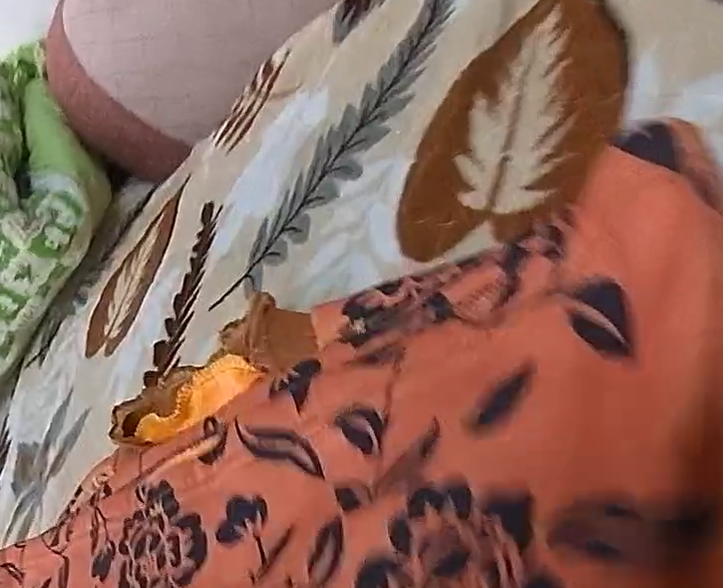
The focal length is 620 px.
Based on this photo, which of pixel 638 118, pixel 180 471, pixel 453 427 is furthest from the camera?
pixel 180 471

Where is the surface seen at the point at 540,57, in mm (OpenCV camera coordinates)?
(82, -112, 259)

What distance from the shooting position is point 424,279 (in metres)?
0.23

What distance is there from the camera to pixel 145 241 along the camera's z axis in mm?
521

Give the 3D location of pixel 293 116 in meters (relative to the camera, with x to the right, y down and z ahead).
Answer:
(-0.043, -0.126, 0.418)

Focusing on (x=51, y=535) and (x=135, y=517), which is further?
(x=51, y=535)

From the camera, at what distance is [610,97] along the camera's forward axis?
0.22m

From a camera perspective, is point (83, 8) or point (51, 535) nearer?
point (51, 535)

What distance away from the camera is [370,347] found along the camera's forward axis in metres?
0.21

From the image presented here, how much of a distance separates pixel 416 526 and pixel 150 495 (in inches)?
6.50

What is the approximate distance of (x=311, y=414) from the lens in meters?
0.21

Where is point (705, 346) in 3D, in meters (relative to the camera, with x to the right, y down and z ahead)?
(0.077, 0.007, 0.123)

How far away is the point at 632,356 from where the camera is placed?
136mm

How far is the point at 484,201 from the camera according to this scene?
0.792ft

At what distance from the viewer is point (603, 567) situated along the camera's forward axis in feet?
0.37

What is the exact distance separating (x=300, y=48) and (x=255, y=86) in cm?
5.7

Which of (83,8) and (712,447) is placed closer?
(712,447)

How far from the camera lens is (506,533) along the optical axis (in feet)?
0.44

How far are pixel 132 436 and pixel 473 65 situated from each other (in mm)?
269

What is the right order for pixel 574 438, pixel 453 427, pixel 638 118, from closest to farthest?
1. pixel 574 438
2. pixel 453 427
3. pixel 638 118

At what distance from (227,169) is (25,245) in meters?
0.21

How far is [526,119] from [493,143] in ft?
0.06

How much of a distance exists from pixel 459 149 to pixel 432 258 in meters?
0.06
